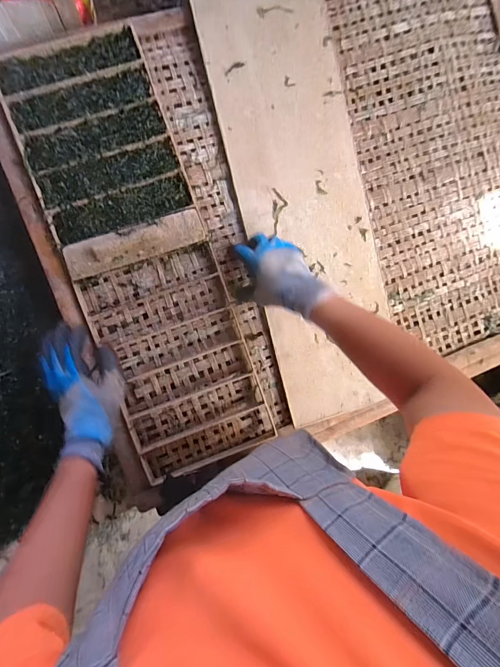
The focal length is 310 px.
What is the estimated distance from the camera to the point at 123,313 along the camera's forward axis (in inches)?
20.64

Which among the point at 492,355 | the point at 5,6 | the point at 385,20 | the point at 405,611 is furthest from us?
the point at 492,355

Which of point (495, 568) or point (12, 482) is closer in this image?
point (495, 568)

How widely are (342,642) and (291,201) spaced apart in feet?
1.802

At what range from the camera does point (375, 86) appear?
57.7 cm

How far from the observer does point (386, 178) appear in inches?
23.88

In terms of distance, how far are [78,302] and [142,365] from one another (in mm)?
146

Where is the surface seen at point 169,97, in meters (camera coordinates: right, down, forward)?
(-0.138, -0.401, 0.508)

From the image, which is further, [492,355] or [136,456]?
[492,355]

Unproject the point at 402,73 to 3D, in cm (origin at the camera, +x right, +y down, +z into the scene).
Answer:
(28.2, -48.4, 57.8)

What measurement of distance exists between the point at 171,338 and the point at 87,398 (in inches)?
6.65

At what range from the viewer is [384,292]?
0.606 m

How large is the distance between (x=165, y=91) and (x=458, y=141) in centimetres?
55.4

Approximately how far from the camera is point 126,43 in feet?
1.552

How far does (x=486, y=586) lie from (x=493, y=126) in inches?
30.86

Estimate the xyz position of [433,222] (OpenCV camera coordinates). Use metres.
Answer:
(0.359, -0.220, 0.627)

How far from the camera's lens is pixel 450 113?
595 mm

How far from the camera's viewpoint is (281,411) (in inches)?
23.33

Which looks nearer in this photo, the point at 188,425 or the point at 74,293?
the point at 74,293

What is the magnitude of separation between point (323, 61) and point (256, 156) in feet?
0.676

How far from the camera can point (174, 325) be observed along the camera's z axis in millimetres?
540

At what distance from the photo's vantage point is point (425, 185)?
61.2cm

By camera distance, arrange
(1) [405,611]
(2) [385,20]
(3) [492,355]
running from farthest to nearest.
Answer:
1. (3) [492,355]
2. (2) [385,20]
3. (1) [405,611]
